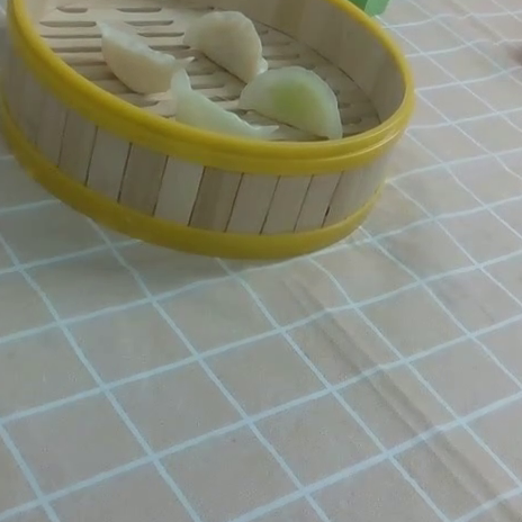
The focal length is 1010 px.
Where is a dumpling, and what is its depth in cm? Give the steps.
Pixel: (223, 37)
Edge pixels: (197, 18), (266, 63)
Size in the image = √((266 - 197)² + (63 - 18)²) = 82 px
Real size ≈ 4.9 cm
Distance = focal length · real size / size in the image = 1010 · 4.9 / 82 = 60.4 cm
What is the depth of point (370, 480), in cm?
41.9
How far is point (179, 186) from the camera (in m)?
0.476
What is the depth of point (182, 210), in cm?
48.5
